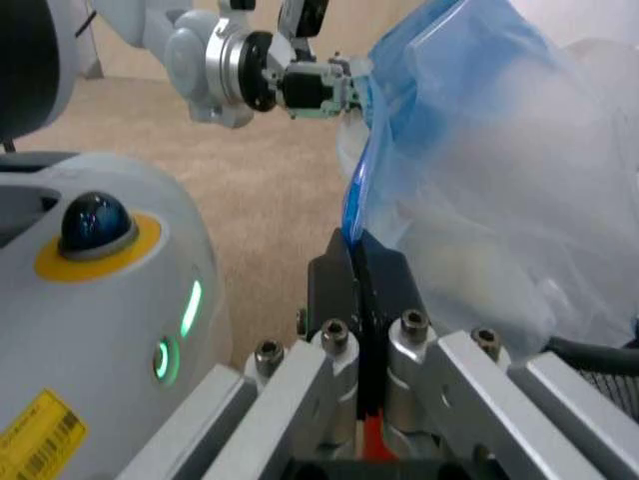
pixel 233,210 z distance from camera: 36.3 in
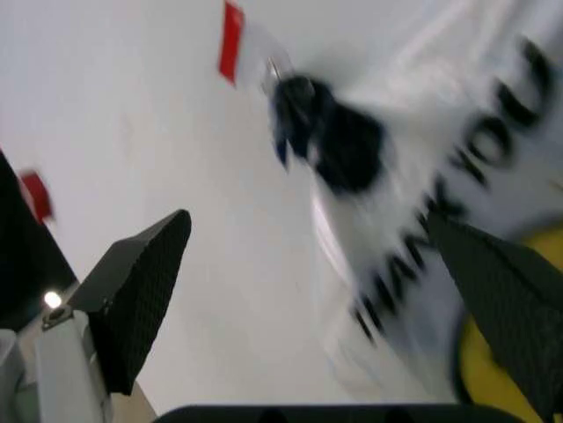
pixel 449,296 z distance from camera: 7.6 in
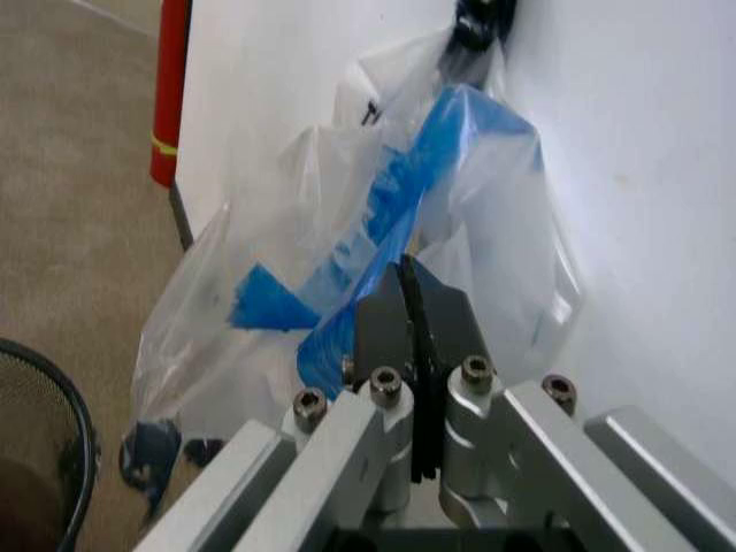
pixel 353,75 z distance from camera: 15.1 in
